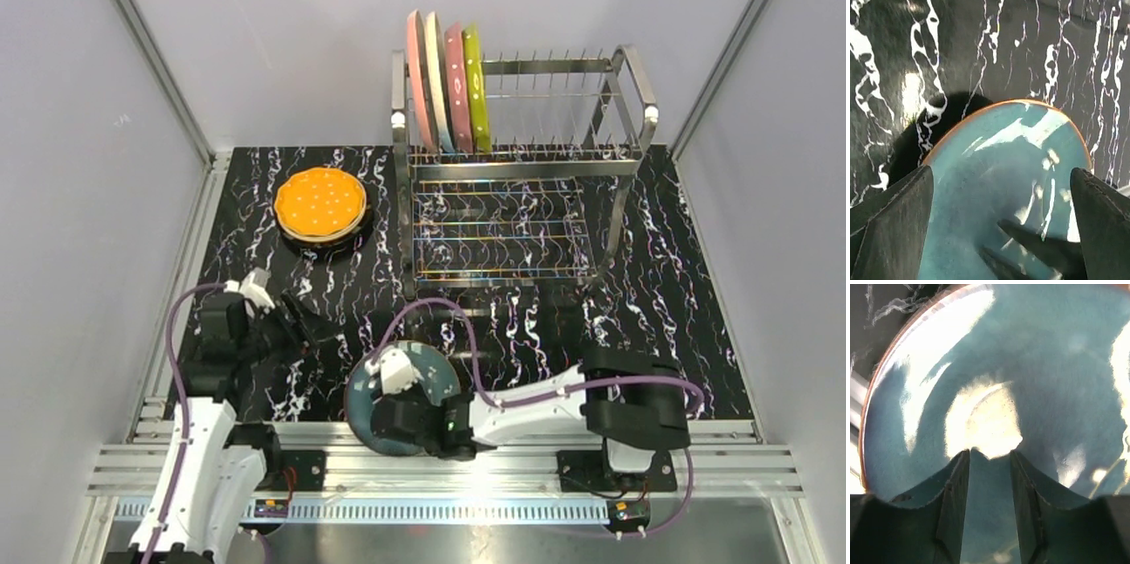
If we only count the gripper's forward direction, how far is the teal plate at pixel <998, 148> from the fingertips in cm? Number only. 9.7
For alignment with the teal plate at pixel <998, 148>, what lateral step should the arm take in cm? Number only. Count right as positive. -0.7
